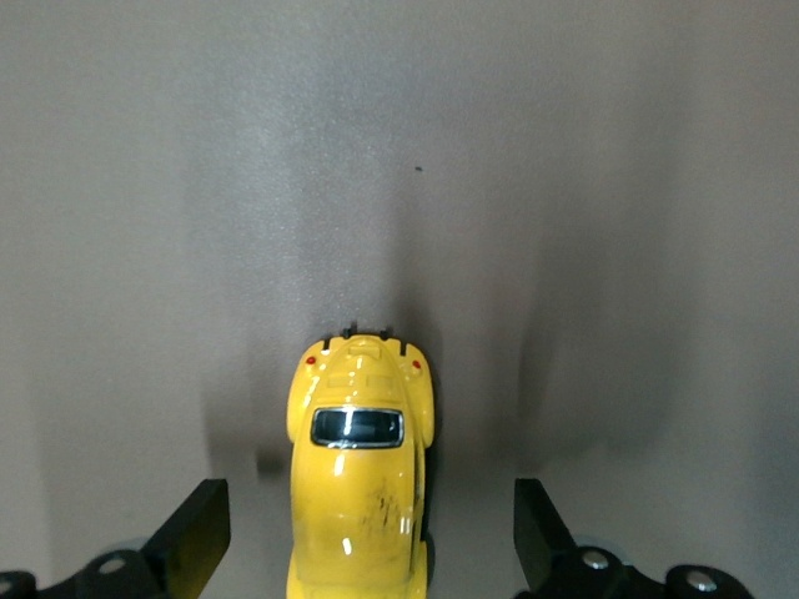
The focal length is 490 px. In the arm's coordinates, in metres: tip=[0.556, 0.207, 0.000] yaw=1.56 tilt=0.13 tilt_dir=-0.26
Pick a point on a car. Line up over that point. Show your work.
Car: pixel (360, 482)
Where the gripper would land: (372, 487)
Gap right in the picture: about 0.000 m
Gap up in the picture: about 0.020 m
Picture right, in the arm's axes = (cos(yaw), sin(yaw)) = (cos(1.56), sin(1.56)) = (0.011, 1.000)
Picture up, in the arm's axes = (-sin(yaw), cos(yaw)) = (-1.000, 0.011)
Move = gap right * picture right + gap up * picture up = 0.000 * (0.011, 1.000) + 0.020 * (-1.000, 0.011) = (-0.020, 0.000) m
Target = tip + move = (0.556, 0.207) + (-0.020, 0.000) = (0.536, 0.207) m
Distance to move = sqrt((-0.020)^2 + 0.000^2) = 0.02000 m
Lined up before moving (within 0.02 m)? 0.02000 >= 0.02, so no
